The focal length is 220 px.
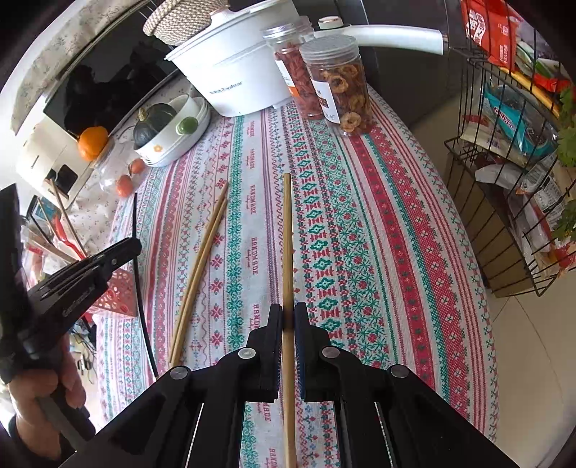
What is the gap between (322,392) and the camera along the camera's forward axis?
6.7 cm

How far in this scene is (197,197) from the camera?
0.949ft

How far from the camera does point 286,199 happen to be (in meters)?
0.159

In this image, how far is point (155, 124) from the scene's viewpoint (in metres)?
0.291

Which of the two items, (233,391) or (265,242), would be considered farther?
(265,242)

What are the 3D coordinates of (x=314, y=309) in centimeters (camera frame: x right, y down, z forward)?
(2.1, 4.7, 18.0)

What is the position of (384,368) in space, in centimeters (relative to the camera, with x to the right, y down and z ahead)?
(7.2, 8.7, 14.1)

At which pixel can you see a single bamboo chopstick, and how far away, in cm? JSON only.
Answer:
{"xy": [287, 234], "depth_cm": 14.5}

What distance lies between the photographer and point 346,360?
0.245 feet

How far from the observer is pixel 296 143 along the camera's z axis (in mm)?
257

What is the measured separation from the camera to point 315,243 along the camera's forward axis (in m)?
0.200

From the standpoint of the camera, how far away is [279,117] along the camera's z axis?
291 mm

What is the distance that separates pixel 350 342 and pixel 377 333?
2.2 centimetres

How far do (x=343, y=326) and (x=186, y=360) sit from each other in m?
0.174

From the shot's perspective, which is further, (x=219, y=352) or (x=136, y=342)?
(x=136, y=342)

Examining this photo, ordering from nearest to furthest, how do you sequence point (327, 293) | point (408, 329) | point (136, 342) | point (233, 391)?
point (233, 391) → point (408, 329) → point (327, 293) → point (136, 342)

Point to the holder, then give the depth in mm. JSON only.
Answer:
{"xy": [119, 292], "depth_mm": 244}

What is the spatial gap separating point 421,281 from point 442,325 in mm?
39

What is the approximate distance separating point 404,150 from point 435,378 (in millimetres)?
221
